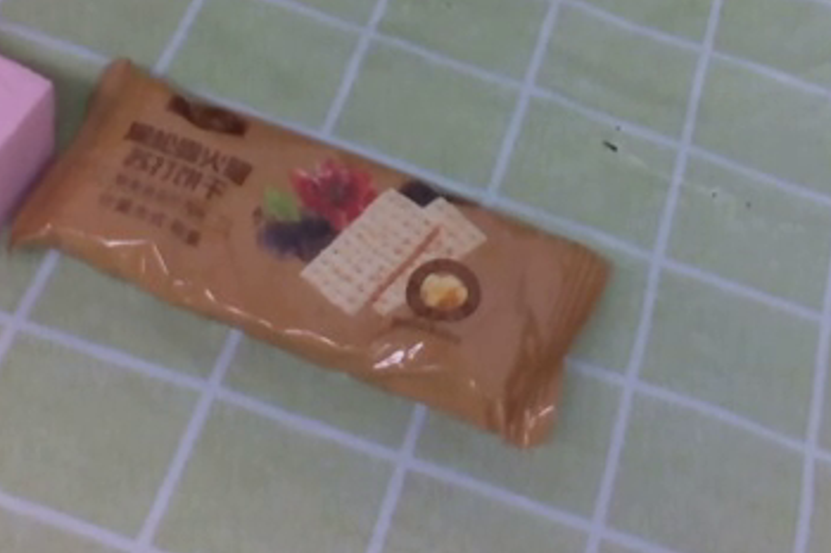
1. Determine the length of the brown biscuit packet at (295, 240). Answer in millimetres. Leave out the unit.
130
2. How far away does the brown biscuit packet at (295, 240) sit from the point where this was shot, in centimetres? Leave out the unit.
35
